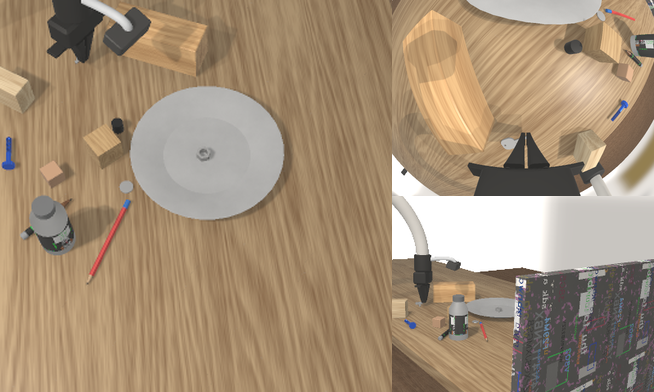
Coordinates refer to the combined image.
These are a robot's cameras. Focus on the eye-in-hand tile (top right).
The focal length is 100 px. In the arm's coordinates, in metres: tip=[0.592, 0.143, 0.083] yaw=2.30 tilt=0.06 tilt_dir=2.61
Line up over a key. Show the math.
Key: at (509, 143)
Where the gripper would land: (525, 130)
Error right in the picture: about -0.027 m
Error up in the picture: about -0.026 m
Picture right, in the arm's axes = (cos(yaw), sin(yaw)) = (cos(2.30), sin(2.30)) = (-0.666, 0.746)
Picture up, in the arm's axes = (-sin(yaw), cos(yaw)) = (-0.746, -0.666)
Move = error right * picture right + error up * picture up = -0.027 * (-0.666, 0.746) + (-0.026) * (-0.746, -0.666) = (0.037, -0.003) m
Target = tip + move = (0.592, 0.143) + (0.037, -0.003) = (0.629, 0.140) m
Length of the move = sqrt(0.037^2 + (-0.003)^2) = 0.037 m
Lined up before moving (within 0.02 m)? 0.037 >= 0.02, so no
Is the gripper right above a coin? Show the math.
Coin: at (600, 16)
Where the gripper would land: (525, 130)
Error right in the picture: about 0.132 m
Error up in the picture: about 0.202 m
Picture right, in the arm's axes = (cos(yaw), sin(yaw)) = (cos(2.30), sin(2.30)) = (-0.666, 0.746)
Picture up, in the arm's axes = (-sin(yaw), cos(yaw)) = (-0.746, -0.666)
Move = error right * picture right + error up * picture up = 0.132 * (-0.666, 0.746) + 0.202 * (-0.746, -0.666) = (-0.239, -0.036) m
Target = tip + move = (0.592, 0.143) + (-0.239, -0.036) = (0.353, 0.107) m
Length of the move = sqrt((-0.239)^2 + (-0.036)^2) = 0.242 m
Lined up (within 0.02 m)? 0.242 >= 0.02, so no
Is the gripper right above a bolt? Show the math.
Bolt: at (624, 105)
Where the gripper would land: (525, 130)
Error right in the picture: about 0.212 m
Error up in the picture: about 0.037 m
Picture right, in the arm's axes = (cos(yaw), sin(yaw)) = (cos(2.30), sin(2.30)) = (-0.666, 0.746)
Picture up, in the arm's axes = (-sin(yaw), cos(yaw)) = (-0.746, -0.666)
Move = error right * picture right + error up * picture up = 0.212 * (-0.666, 0.746) + 0.037 * (-0.746, -0.666) = (-0.169, 0.134) m
Target = tip + move = (0.592, 0.143) + (-0.169, 0.134) = (0.423, 0.277) m
Length of the move = sqrt((-0.169)^2 + 0.134^2) = 0.216 m
Lined up (within 0.02 m)? 0.216 >= 0.02, so no
